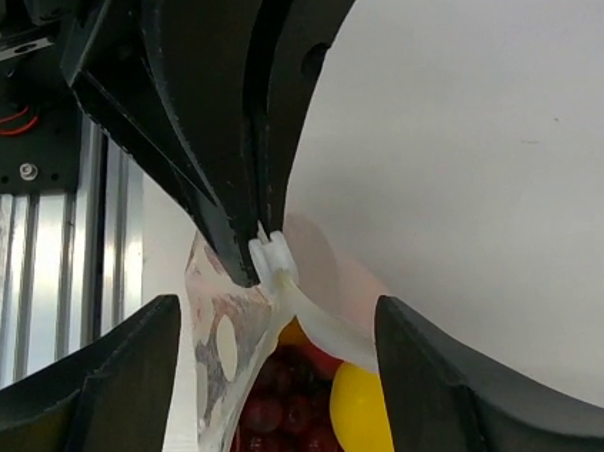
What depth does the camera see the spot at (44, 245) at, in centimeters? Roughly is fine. That's 43 centimeters.
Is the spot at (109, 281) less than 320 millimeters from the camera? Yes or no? No.
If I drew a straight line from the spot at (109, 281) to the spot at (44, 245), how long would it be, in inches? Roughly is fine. I get 2 inches.
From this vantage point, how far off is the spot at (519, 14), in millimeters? Its depth is about 496 millimeters.
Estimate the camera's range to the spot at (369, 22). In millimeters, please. Its depth is about 490 millimeters.
